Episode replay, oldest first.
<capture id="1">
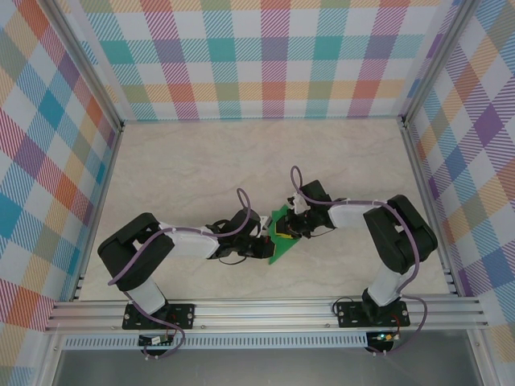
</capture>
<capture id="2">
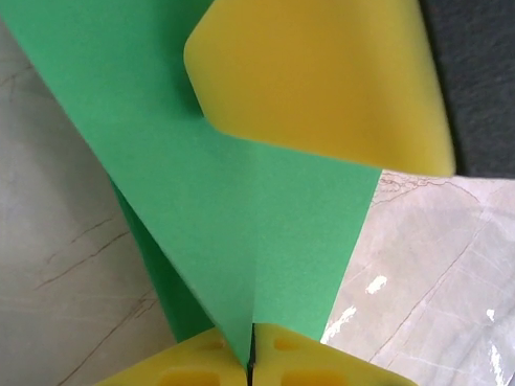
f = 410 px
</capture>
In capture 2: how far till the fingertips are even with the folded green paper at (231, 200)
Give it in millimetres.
Estimated 9 millimeters.

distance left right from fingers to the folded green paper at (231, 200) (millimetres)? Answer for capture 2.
Best guess: 4 millimeters to the left.

